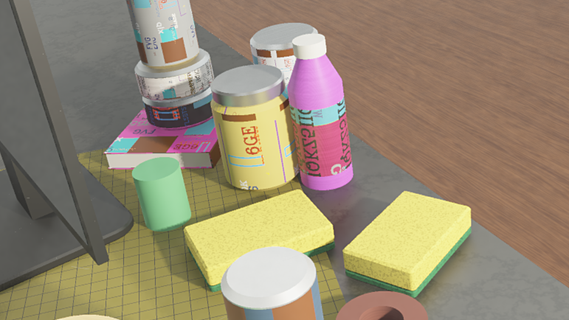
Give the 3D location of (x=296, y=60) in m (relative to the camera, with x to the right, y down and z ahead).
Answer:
(0.011, -0.091, 0.714)

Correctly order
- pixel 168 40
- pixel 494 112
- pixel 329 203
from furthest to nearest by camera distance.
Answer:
1. pixel 494 112
2. pixel 168 40
3. pixel 329 203

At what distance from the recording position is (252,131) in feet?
2.398

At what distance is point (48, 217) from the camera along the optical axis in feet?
2.512

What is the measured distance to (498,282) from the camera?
597mm

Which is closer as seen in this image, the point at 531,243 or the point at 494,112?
the point at 531,243

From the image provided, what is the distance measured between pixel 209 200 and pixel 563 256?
4.932ft

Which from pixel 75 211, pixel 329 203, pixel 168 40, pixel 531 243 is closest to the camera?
pixel 75 211

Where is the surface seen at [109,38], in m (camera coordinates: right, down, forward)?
(-0.283, -0.197, 1.267)

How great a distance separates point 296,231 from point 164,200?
13.6cm

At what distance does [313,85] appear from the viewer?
0.706 metres

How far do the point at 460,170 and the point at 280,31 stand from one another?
1.731 m

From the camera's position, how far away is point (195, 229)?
0.680 m

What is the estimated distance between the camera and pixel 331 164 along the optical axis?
29.19 inches

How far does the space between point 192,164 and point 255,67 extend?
134mm

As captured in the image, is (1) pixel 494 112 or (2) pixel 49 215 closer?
(2) pixel 49 215

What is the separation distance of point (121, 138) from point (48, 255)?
20.5cm

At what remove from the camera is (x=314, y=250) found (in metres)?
0.659

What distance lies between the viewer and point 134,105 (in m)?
1.007

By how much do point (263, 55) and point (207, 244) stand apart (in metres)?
0.247

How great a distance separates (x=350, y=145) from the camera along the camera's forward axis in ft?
2.712

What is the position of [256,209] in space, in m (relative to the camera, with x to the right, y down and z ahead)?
(-0.025, 0.044, 0.694)
